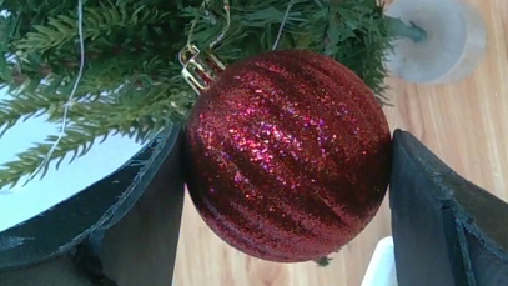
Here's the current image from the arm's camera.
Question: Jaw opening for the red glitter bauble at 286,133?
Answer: 50 millimeters.

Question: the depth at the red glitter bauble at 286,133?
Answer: 129 millimeters.

